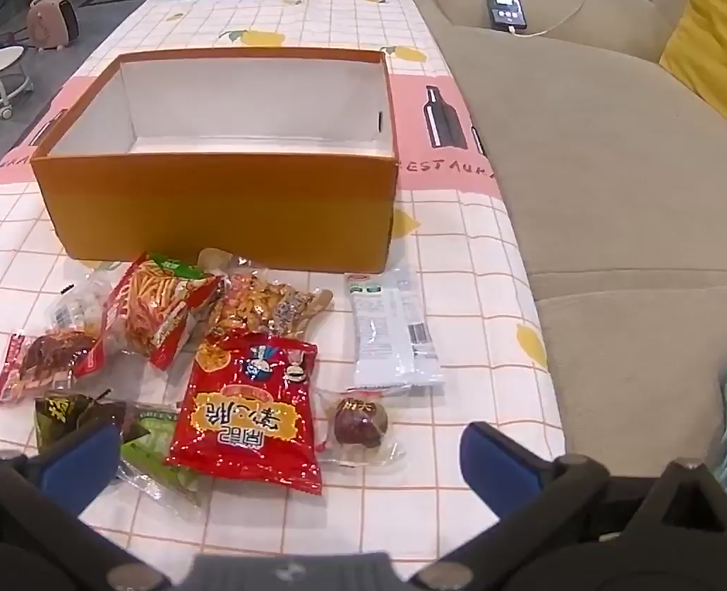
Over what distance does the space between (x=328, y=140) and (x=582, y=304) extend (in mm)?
323

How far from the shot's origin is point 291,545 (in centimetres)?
29.3

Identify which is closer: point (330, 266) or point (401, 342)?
point (401, 342)

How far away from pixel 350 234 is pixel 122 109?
0.322 m

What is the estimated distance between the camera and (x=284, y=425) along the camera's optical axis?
0.305m

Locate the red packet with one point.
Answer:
(249,414)

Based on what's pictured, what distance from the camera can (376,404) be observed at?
33.4 cm

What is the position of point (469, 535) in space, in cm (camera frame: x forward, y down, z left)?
(30.5, 14.9, -7.0)

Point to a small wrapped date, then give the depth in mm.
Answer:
(360,421), 325 mm

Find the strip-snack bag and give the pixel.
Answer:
(165, 308)

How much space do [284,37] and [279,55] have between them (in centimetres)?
35.9

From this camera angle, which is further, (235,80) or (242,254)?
(235,80)

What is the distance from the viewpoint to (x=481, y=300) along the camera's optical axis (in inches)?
17.25

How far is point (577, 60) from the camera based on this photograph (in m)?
0.858

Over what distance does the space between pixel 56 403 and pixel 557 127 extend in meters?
0.664

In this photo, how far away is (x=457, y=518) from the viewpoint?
31.3cm

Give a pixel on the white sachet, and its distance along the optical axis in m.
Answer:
[390, 330], 0.387 m

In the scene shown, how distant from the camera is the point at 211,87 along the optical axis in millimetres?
527

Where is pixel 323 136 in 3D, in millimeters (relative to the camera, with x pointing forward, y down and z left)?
(576, -178, 42)

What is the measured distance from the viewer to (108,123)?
49.1 centimetres

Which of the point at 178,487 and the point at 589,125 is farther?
the point at 589,125
